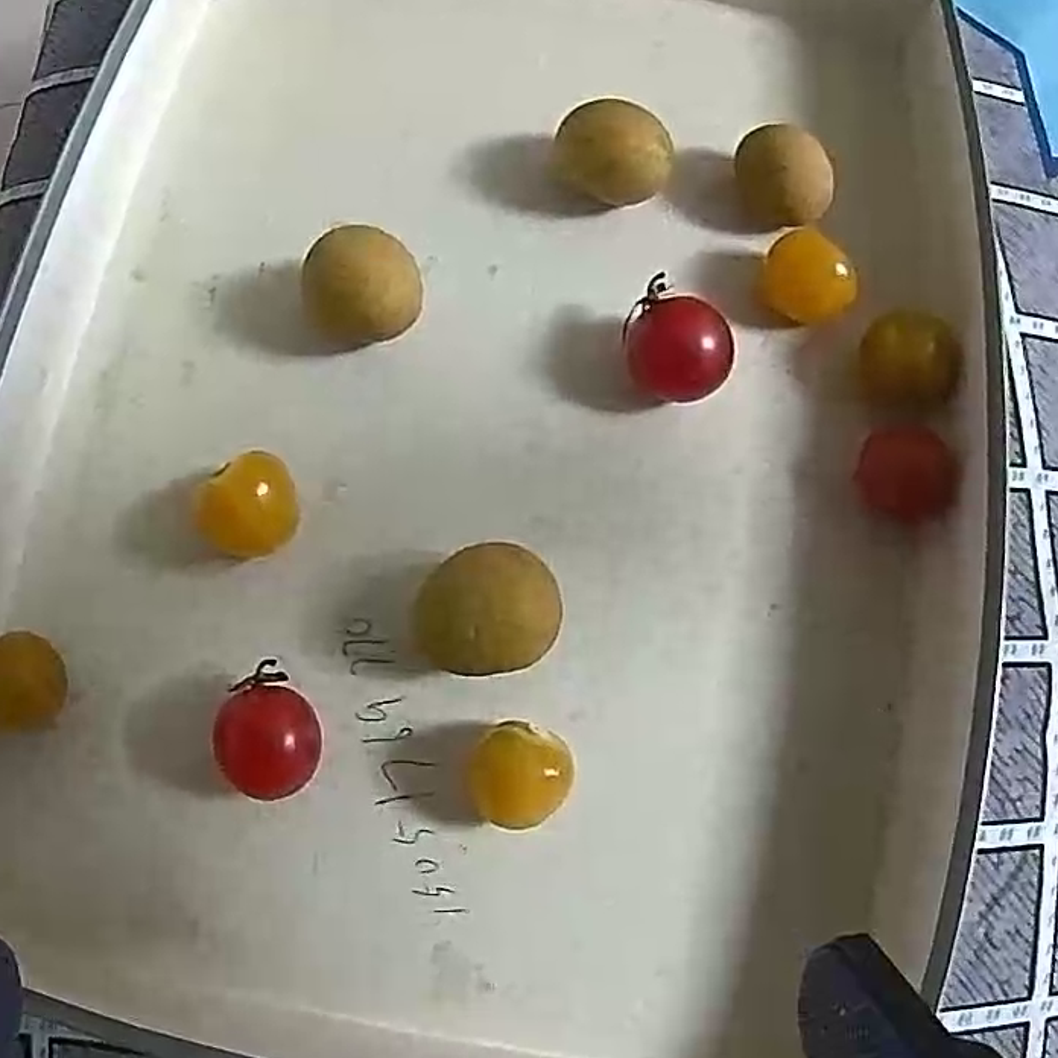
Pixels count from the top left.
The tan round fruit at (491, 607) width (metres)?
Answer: Approximately 0.028 m.
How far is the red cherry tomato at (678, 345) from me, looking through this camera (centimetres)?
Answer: Its depth is about 17.9 cm.
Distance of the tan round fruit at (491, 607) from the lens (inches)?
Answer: The camera is 6.8 in from the tan round fruit at (491, 607).
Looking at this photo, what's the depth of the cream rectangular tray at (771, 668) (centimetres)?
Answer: About 19.0 cm.
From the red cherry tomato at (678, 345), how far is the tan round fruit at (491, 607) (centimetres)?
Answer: I'd say 6.8 cm.
